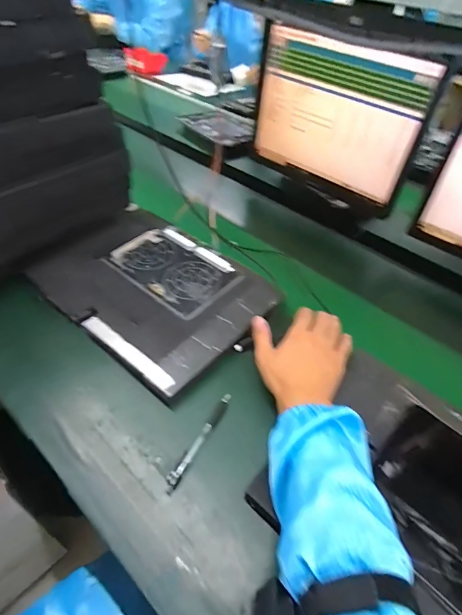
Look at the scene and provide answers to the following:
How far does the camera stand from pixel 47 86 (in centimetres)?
48.9

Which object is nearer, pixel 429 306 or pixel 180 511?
pixel 180 511

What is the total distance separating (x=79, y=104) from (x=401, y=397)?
607 mm

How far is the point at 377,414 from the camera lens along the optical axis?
459 mm

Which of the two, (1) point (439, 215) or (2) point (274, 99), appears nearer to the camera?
(1) point (439, 215)

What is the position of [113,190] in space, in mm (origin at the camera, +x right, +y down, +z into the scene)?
(-207, -205, 650)

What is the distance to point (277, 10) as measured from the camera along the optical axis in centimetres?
42.7

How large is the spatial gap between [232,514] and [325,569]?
134mm

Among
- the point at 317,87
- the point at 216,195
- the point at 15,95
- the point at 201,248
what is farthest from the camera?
the point at 216,195

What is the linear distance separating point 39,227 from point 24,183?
9.7 centimetres

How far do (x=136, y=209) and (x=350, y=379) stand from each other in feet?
1.666

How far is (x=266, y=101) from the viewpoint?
0.805 metres

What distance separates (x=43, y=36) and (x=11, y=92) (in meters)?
0.077

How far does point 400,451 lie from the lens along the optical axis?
2.057 feet

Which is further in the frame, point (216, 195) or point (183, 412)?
point (216, 195)

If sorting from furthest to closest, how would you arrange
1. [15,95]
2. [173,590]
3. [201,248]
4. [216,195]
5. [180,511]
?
[216,195]
[201,248]
[15,95]
[180,511]
[173,590]

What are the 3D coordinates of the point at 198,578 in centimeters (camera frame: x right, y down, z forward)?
(-3.2, 26.6, 36.2)

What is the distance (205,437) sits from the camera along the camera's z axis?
457 mm

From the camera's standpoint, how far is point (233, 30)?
1477 mm

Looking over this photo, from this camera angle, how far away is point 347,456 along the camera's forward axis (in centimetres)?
35.2

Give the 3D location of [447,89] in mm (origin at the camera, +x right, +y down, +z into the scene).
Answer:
(336, -339, 573)

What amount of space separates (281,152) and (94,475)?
747 mm

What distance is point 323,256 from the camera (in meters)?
0.852
